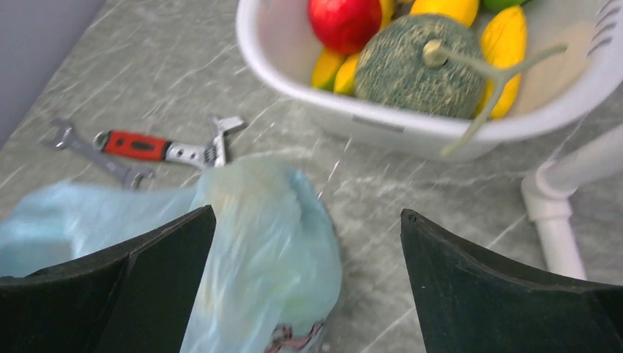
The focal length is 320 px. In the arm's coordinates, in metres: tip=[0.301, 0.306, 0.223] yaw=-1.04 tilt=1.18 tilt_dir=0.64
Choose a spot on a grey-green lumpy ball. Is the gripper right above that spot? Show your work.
Grey-green lumpy ball: pixel (411, 70)
Spot straight below the gripper: (359, 248)
Offset right in the picture ≈ 0.060 m
Offset up in the picture ≈ 0.133 m
Picture right, in the arm's axes = (cos(yaw), sin(yaw)) = (cos(-1.04), sin(-1.04)) = (0.506, -0.862)
Picture up, in the arm's axes = (-sin(yaw), cos(yaw)) = (0.862, 0.506)
Move = offset right * picture right + offset up * picture up = 0.060 * (0.506, -0.862) + 0.133 * (0.862, 0.506) = (0.145, 0.016) m
Target = tip + move = (0.301, 0.306) + (0.145, 0.016) = (0.446, 0.322) m
Length of the move = sqrt(0.145^2 + 0.016^2) = 0.146 m
Lined up (within 0.02 m)? 0.146 >= 0.02, so no
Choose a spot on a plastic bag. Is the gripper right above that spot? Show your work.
Plastic bag: pixel (256, 235)
Spot straight below the gripper: (359, 248)
Offset right in the picture ≈ -0.056 m
Offset up in the picture ≈ -0.001 m
Picture right, in the arm's axes = (cos(yaw), sin(yaw)) = (cos(-1.04), sin(-1.04)) = (0.506, -0.862)
Picture up, in the arm's axes = (-sin(yaw), cos(yaw)) = (0.862, 0.506)
Move = offset right * picture right + offset up * picture up = -0.056 * (0.506, -0.862) + (-0.001) * (0.862, 0.506) = (-0.029, 0.048) m
Target = tip + move = (0.301, 0.306) + (-0.029, 0.048) = (0.272, 0.354) m
Length of the move = sqrt((-0.029)^2 + 0.048^2) = 0.056 m
Lined up (within 0.02 m)? 0.056 >= 0.02, so no
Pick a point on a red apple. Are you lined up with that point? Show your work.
Red apple: pixel (344, 20)
Spot straight below the gripper: (359, 248)
Offset right in the picture ≈ 0.004 m
Offset up in the picture ≈ 0.214 m
Picture right, in the arm's axes = (cos(yaw), sin(yaw)) = (cos(-1.04), sin(-1.04)) = (0.506, -0.862)
Picture up, in the arm's axes = (-sin(yaw), cos(yaw)) = (0.862, 0.506)
Move = offset right * picture right + offset up * picture up = 0.004 * (0.506, -0.862) + 0.214 * (0.862, 0.506) = (0.186, 0.105) m
Target = tip + move = (0.301, 0.306) + (0.186, 0.105) = (0.487, 0.411) m
Length of the move = sqrt(0.186^2 + 0.105^2) = 0.214 m
Lined up (within 0.02 m)? 0.214 >= 0.02, so no
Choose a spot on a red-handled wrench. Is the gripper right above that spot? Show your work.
Red-handled wrench: pixel (161, 148)
Spot straight below the gripper: (359, 248)
Offset right in the picture ≈ -0.254 m
Offset up in the picture ≈ 0.129 m
Picture right, in the arm's axes = (cos(yaw), sin(yaw)) = (cos(-1.04), sin(-1.04)) = (0.506, -0.862)
Picture up, in the arm's axes = (-sin(yaw), cos(yaw)) = (0.862, 0.506)
Move = offset right * picture right + offset up * picture up = -0.254 * (0.506, -0.862) + 0.129 * (0.862, 0.506) = (-0.017, 0.284) m
Target = tip + move = (0.301, 0.306) + (-0.017, 0.284) = (0.284, 0.590) m
Length of the move = sqrt((-0.017)^2 + 0.284^2) = 0.285 m
Lined up (within 0.02 m)? 0.285 >= 0.02, so no
